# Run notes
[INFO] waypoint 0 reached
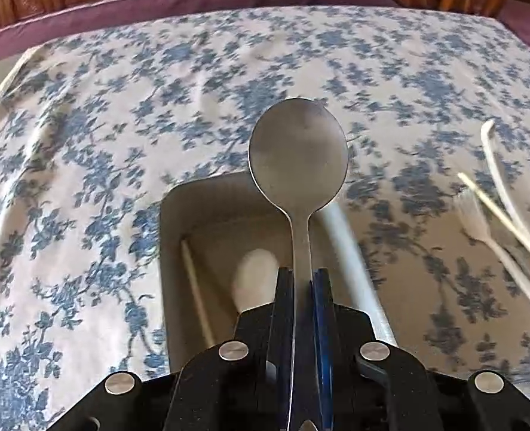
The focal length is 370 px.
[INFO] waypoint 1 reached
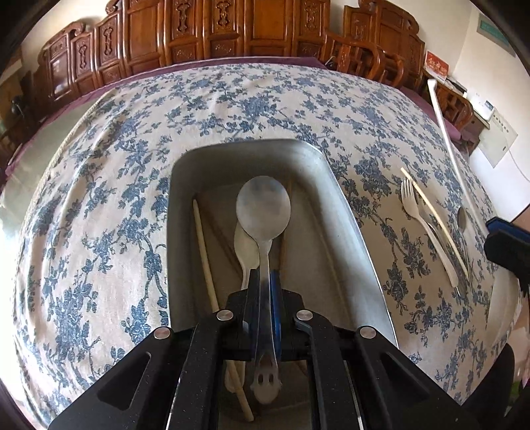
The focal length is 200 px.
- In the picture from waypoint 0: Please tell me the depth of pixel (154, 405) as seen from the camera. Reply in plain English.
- The camera's distance to pixel (154, 405) comes out to 2.9 inches.
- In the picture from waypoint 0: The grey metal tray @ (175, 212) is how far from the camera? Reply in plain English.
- Seen from the camera, the grey metal tray @ (175, 212) lies at a depth of 10.3 inches.
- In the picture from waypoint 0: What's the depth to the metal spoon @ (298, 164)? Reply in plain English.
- The depth of the metal spoon @ (298, 164) is 6.4 inches.
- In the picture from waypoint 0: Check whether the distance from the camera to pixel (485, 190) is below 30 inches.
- Yes.
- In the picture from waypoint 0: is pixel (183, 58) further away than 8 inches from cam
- Yes.
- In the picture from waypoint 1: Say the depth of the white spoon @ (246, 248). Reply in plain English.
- The white spoon @ (246, 248) has a depth from the camera of 5.7 inches.
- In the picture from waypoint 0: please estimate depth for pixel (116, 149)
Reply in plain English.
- The distance from the camera to pixel (116, 149) is 14.3 inches.
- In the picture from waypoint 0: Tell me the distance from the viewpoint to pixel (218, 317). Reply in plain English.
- Seen from the camera, pixel (218, 317) lies at a depth of 10.0 inches.
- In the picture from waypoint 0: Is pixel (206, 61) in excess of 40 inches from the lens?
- No.
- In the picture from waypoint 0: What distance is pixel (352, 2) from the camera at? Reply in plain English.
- The scene depth at pixel (352, 2) is 34.7 inches.
